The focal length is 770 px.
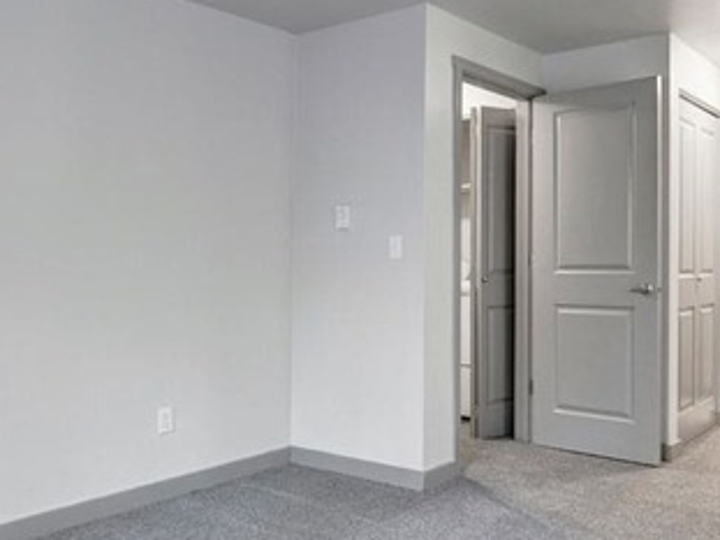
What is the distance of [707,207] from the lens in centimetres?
458

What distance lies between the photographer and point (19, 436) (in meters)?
3.23

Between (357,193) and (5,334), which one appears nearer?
(5,334)

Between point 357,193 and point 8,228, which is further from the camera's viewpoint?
point 357,193

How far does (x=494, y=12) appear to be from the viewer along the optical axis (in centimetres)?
378

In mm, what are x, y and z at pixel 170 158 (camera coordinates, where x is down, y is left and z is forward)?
(-510, 850, 3746)

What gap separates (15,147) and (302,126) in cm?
148

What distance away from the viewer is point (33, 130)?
130 inches

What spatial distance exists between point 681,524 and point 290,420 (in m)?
2.12

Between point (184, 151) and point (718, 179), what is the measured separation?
325cm

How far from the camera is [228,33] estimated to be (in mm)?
3994

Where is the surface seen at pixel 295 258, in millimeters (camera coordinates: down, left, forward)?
(-61, 328, 4270)

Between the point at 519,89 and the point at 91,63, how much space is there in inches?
87.6

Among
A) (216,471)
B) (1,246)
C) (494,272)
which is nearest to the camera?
(1,246)

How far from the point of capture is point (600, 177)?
4.16 meters

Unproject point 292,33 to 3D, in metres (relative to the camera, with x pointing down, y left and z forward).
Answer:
(-1.26, 0.34, 4.27)

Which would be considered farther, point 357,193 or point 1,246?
point 357,193

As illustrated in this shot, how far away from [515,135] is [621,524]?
8.55 ft

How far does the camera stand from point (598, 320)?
4137 mm

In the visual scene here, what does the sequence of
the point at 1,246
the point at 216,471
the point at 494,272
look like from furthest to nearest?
the point at 494,272 > the point at 216,471 > the point at 1,246

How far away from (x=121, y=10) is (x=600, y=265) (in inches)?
104

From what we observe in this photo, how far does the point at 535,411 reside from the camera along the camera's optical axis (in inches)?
174

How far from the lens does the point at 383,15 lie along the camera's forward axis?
12.7 ft
